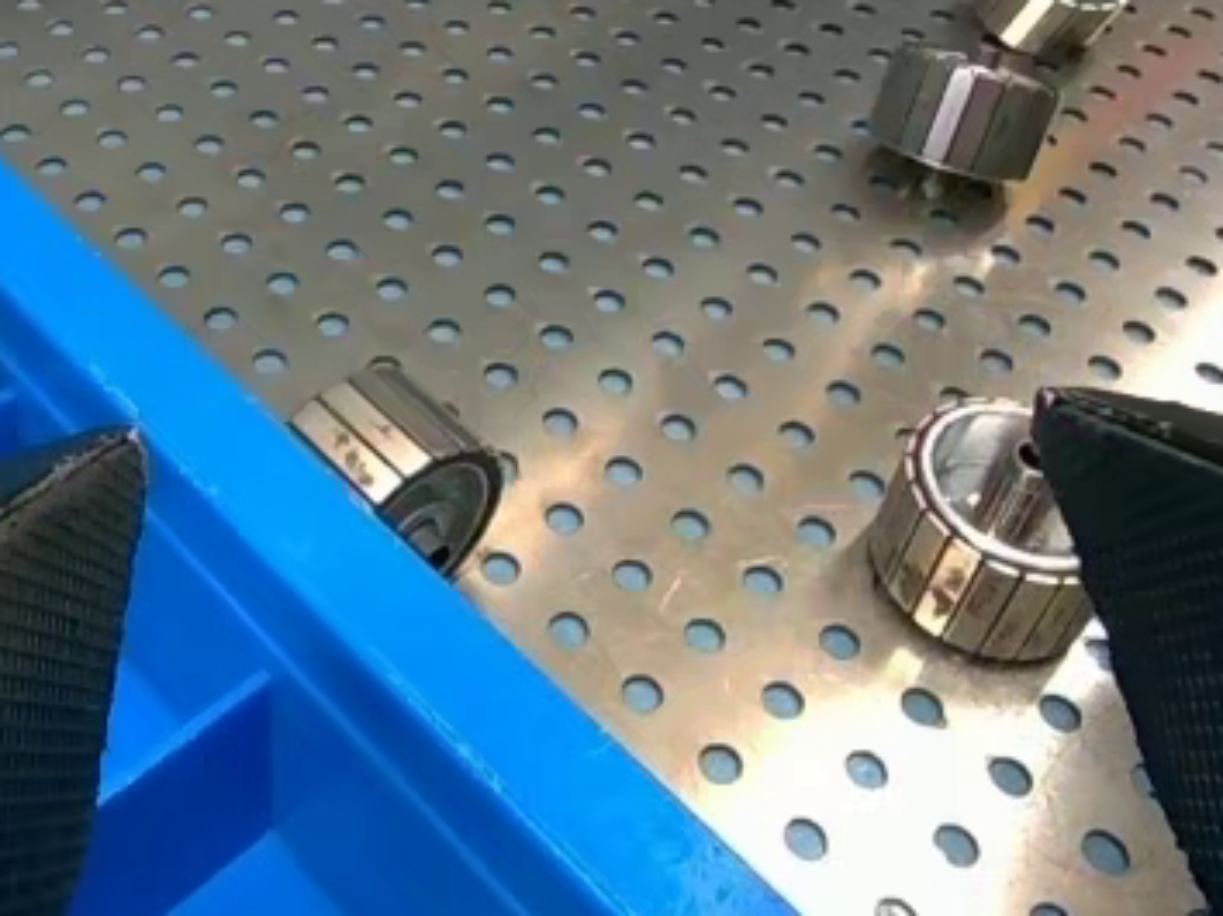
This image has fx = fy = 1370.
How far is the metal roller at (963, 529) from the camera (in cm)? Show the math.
Real size: about 4.1 cm
Edge pixels: (927, 420), (1006, 659)
Size in the image = sqrt((1006 - 927)^2 + (659 - 420)^2) = 252 px
Distance = focal length * real size / size in the image = 1370 * 4.1 / 252 = 22.3 cm
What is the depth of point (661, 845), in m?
0.122
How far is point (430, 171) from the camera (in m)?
0.313
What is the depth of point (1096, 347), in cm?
28.9
